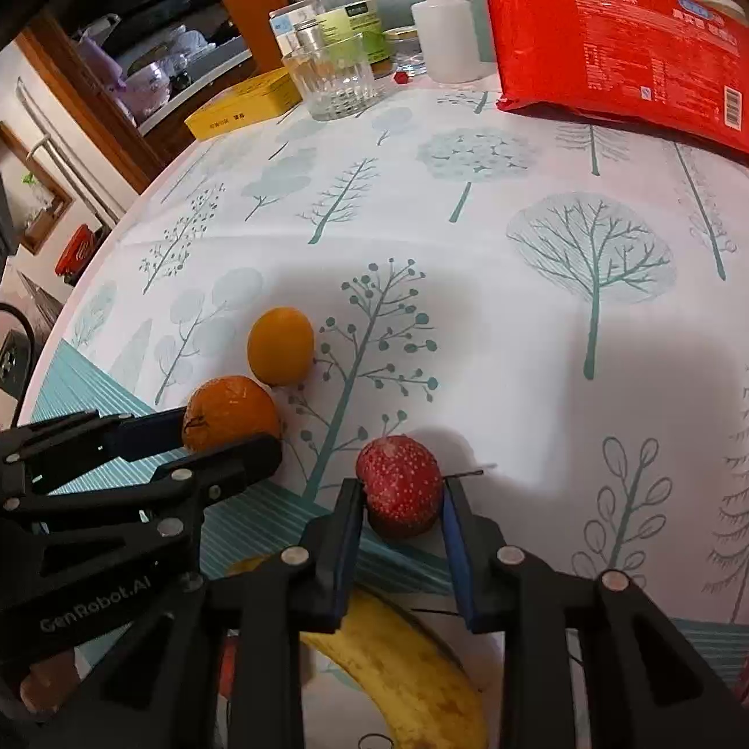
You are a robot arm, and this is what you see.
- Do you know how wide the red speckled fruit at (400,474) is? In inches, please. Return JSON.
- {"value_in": 1.0}
